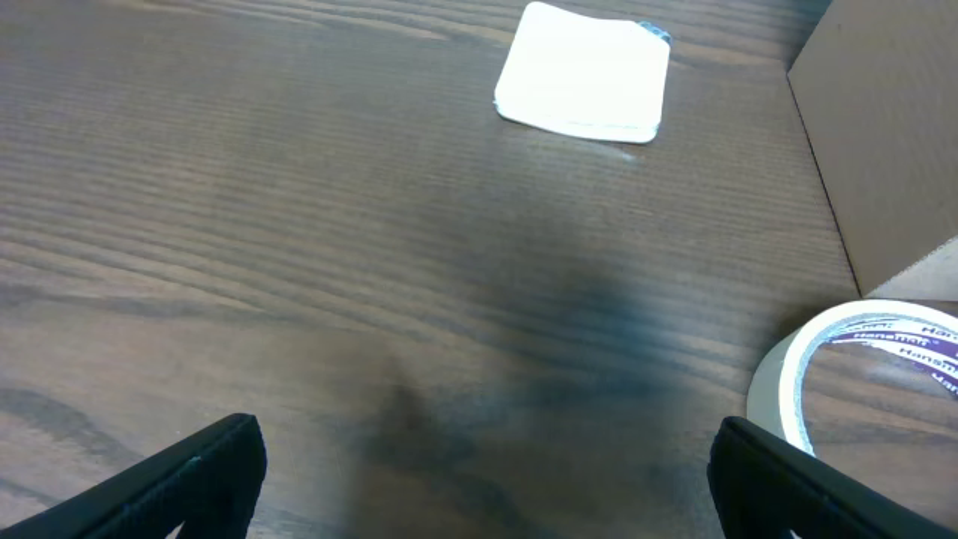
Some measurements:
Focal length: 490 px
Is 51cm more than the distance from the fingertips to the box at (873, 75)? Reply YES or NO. YES
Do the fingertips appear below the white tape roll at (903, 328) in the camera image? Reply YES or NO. YES.
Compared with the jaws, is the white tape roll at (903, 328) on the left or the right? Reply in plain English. Aligning the TCP with the white tape roll at (903, 328) requires a shift to the right.
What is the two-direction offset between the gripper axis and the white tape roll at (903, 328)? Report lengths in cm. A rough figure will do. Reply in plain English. In the tool frame, pointing the fingers straight at the white tape roll at (903, 328) calls for a shift of 15cm to the right and 2cm down.
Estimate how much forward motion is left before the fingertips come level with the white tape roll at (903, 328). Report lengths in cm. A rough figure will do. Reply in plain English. The approach-axis offset between the TCP and the white tape roll at (903, 328) is 7cm.
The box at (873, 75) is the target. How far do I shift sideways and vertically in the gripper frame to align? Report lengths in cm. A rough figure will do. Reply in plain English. The sideways and vertical offset from the gripper's axis to the box at (873, 75) is 16cm to the right and 6cm up.
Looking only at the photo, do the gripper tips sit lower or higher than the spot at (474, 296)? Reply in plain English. In the photo, the gripper tips appear lower than the spot at (474, 296).
